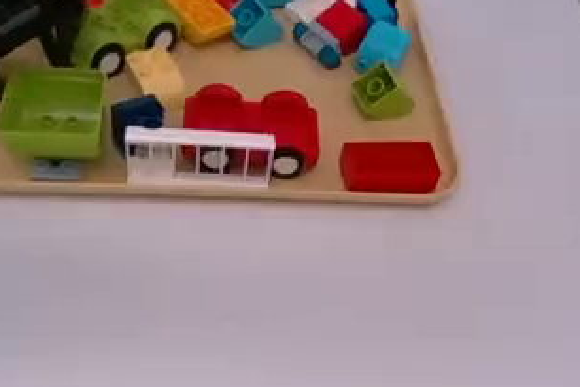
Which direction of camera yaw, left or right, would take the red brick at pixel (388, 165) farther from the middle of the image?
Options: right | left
left
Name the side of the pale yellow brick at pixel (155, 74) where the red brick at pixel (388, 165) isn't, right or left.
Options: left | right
left
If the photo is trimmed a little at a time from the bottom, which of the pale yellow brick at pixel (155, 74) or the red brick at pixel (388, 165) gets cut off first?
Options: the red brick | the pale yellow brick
the red brick
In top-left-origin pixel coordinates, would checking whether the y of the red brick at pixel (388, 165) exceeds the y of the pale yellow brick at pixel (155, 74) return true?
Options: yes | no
yes
